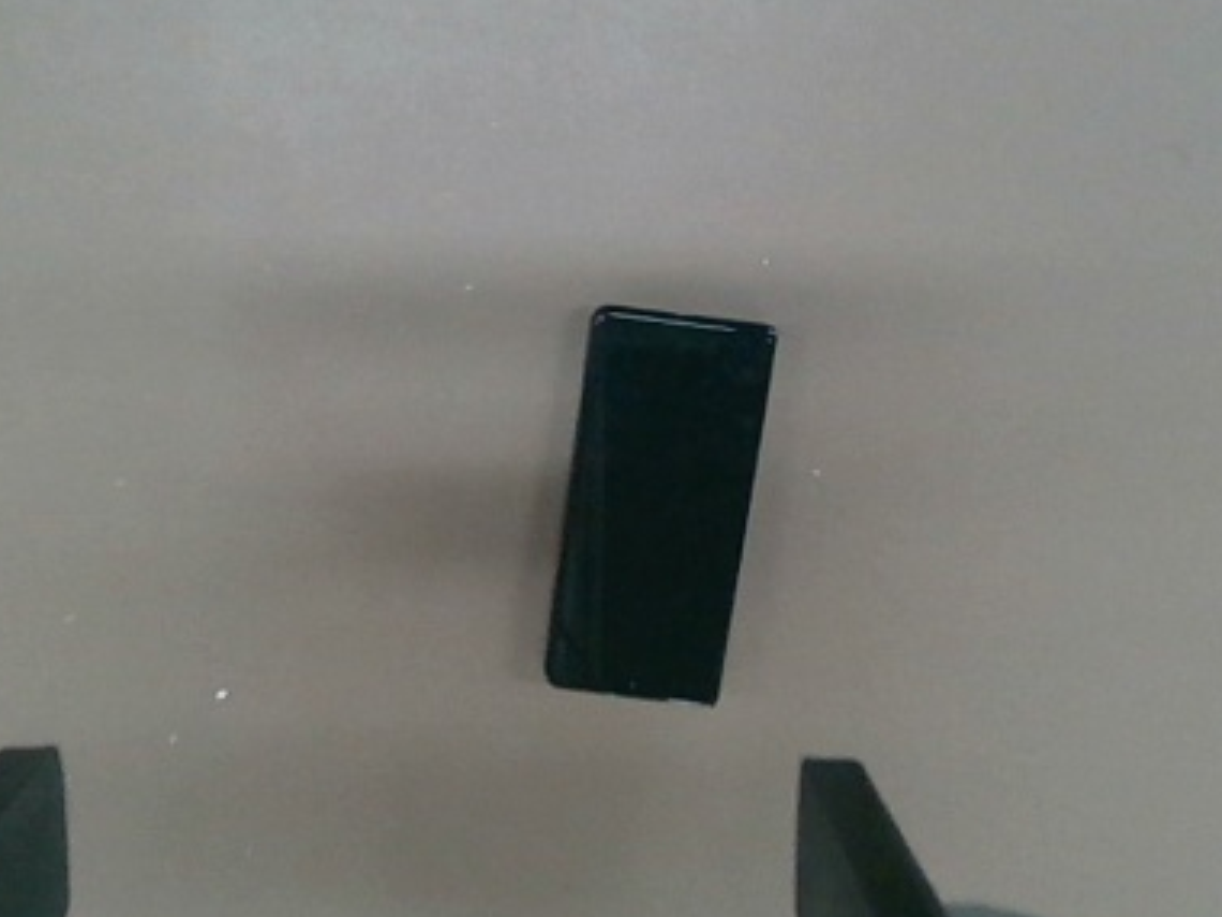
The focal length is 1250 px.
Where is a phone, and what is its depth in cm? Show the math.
Location: (670, 416)
Edges: (634, 696), (685, 317)
Span in the image = sqrt((685 - 634)^2 + (696 - 317)^2) = 382 px
Physical span: about 15.6 cm
Depth = focal length * physical span / span in the image = 1250 * 15.6 / 382 = 51.0 cm
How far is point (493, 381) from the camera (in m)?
0.490
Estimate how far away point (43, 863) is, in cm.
14.5
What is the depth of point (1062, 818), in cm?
53.0
